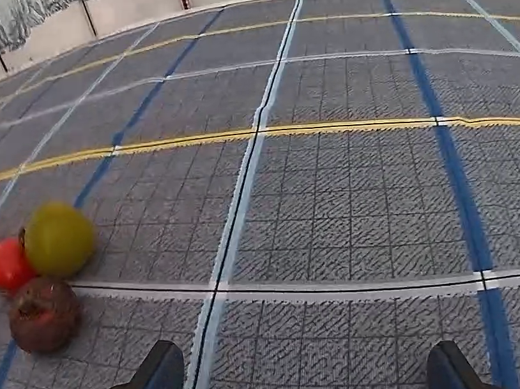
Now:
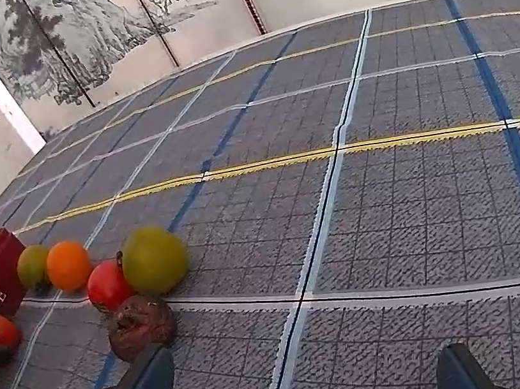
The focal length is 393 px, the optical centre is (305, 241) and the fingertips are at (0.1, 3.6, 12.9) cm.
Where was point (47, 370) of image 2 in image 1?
out of view
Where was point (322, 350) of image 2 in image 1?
[240, 346]
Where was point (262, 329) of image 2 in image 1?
[174, 321]
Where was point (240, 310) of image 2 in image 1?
[149, 298]
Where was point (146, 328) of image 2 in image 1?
[49, 316]
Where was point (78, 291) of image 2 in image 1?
out of view
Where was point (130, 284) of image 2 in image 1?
[32, 265]
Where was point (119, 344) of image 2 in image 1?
[21, 332]
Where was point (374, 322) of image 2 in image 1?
[295, 317]
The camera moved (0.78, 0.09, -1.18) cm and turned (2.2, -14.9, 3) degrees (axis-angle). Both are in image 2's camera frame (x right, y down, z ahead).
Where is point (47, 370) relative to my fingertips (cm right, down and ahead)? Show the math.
Same point in image 1: out of view, so can't triangulate
Estimated depth ~ 19.8 cm
Right of the camera ~ -16.1 cm
Down from the camera ~ 8.1 cm
Offset = (right, down, depth) - fingertips = (-16.1, 8.1, 19.8) - (0.1, 3.6, 12.9) = (-16.2, 4.5, 6.9) cm
If I closed now, would that point be between the fingertips? no
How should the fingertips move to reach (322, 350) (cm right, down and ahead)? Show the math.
Same point in image 1: (240, 346)
Lens distortion: too large to triangulate
Estimated depth ~ 14.6 cm
Right of the camera ~ 0.7 cm
Down from the camera ~ 4.2 cm
Offset = (right, down, depth) - fingertips = (0.7, 4.2, 14.6) - (0.1, 3.6, 12.9) = (0.6, 0.6, 1.7) cm
If I closed now, would that point be between the fingertips? maybe
